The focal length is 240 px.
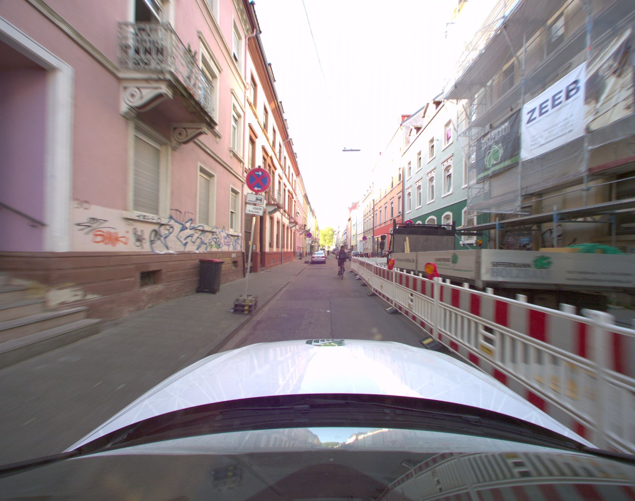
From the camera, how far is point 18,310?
316 cm

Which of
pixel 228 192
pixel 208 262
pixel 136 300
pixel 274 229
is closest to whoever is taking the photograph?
pixel 136 300

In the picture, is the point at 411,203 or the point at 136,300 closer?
the point at 136,300

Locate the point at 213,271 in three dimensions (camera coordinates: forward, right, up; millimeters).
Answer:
(7259, -3324, -667)

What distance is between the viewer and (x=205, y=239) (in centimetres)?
794

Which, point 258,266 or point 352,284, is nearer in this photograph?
point 352,284

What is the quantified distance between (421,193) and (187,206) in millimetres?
17900

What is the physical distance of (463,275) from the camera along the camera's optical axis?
14.4 feet

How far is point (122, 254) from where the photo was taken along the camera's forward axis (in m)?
4.62

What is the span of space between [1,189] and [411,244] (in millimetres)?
10336

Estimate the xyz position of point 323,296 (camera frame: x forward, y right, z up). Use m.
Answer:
(7.66, 0.03, -1.52)

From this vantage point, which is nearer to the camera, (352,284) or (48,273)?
(48,273)

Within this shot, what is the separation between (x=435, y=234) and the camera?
31.2 ft

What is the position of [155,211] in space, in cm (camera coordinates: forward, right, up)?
(584, -409, 91)

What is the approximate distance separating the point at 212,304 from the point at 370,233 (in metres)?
37.0

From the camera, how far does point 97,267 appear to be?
13.6ft

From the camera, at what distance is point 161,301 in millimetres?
5644

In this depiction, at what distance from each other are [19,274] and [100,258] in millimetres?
904

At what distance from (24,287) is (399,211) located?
86.1ft

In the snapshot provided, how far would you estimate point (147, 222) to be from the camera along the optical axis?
17.5 feet

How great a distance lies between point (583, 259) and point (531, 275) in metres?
0.90

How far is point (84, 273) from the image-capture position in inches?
153

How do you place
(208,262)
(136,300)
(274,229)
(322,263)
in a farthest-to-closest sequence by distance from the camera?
(322,263)
(274,229)
(208,262)
(136,300)
